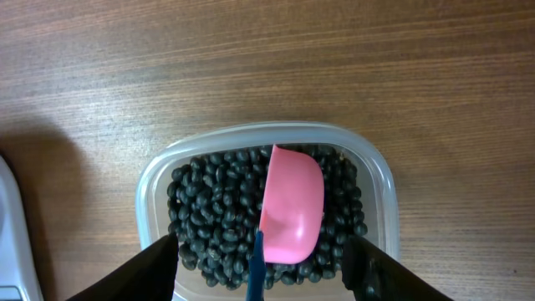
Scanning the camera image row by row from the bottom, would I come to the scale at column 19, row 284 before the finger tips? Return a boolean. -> True.
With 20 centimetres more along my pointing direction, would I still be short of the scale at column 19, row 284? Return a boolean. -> false
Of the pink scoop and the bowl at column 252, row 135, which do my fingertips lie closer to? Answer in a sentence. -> Between the pink scoop and the bowl at column 252, row 135, the end effector is closest to the pink scoop.
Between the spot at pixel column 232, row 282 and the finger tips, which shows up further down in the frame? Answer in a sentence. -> The spot at pixel column 232, row 282 is further down in the frame.
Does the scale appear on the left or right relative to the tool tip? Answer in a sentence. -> Aligning the TCP with the scale requires a shift to the left.
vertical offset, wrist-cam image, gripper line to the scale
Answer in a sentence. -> The gripper's vertical error to the scale, expressed in its own frame, is 15.6 centimetres down.
